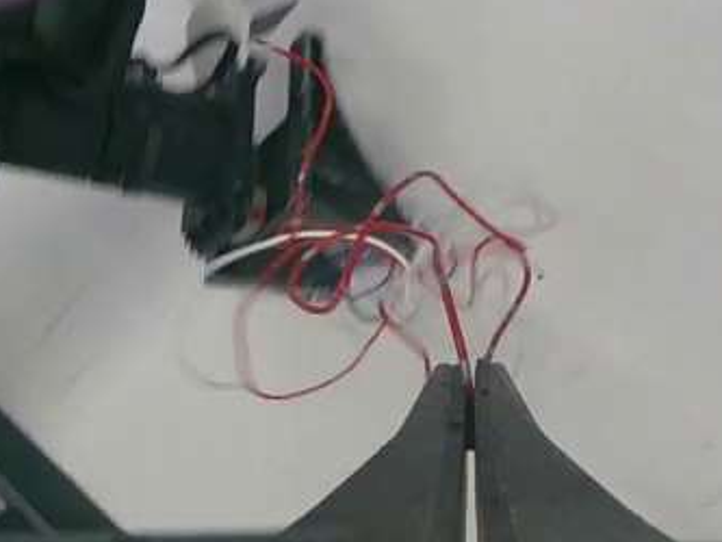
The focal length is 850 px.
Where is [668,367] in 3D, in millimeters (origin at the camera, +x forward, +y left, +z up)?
(429, -162, -51)

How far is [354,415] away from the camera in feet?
1.595

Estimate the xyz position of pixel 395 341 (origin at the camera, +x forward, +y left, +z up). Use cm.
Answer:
(49.2, -2.1, -4.1)

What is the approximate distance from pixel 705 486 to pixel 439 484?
1.192 ft

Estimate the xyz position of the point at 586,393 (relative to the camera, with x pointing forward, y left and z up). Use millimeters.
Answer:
(441, -121, -66)

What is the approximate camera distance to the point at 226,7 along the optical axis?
461mm

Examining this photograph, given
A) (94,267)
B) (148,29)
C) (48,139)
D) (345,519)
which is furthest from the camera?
(148,29)

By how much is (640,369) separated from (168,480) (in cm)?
28.2

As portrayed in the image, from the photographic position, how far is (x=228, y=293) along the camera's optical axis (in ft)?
1.789

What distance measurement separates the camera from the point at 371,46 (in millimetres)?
572

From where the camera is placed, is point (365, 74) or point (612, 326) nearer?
point (612, 326)

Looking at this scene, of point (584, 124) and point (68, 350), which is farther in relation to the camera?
point (68, 350)

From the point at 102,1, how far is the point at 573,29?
28.5 centimetres

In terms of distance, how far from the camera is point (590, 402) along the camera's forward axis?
439 mm

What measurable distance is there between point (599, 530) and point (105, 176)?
0.377 m

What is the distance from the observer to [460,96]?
0.533m

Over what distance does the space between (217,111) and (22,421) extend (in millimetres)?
268

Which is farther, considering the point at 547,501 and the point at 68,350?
the point at 68,350

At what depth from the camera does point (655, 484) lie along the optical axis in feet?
1.353

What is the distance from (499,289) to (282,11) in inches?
7.82

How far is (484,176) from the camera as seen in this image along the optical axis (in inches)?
19.97

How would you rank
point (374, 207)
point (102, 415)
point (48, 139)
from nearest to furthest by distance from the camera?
point (48, 139)
point (374, 207)
point (102, 415)

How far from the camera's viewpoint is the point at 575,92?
0.504 m
